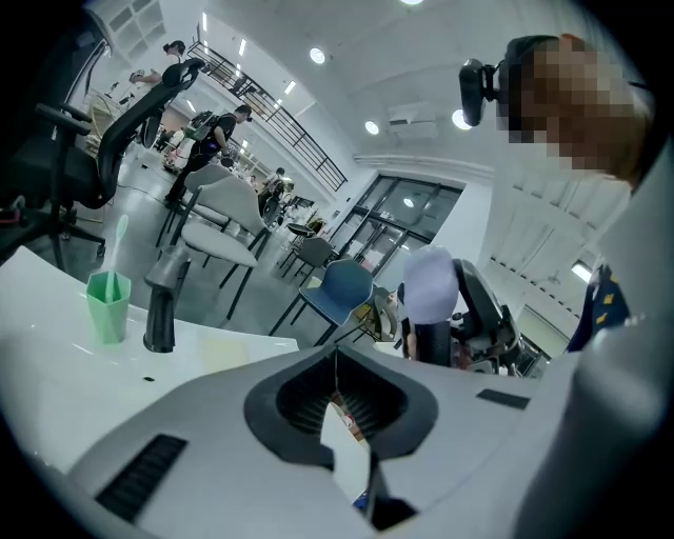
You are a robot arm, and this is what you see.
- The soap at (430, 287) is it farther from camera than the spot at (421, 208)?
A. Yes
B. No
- B
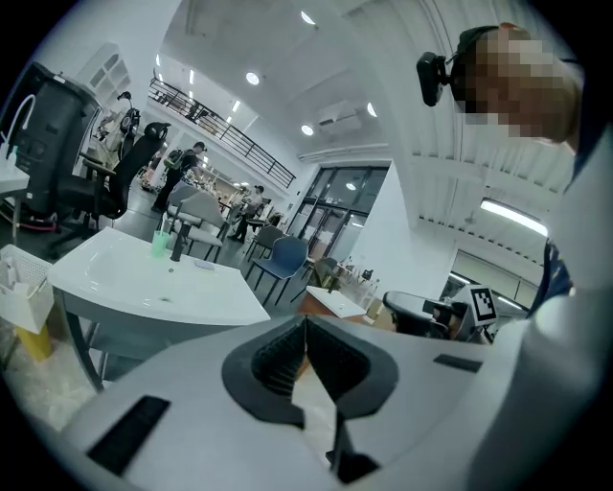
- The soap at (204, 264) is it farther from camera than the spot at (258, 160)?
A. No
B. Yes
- A
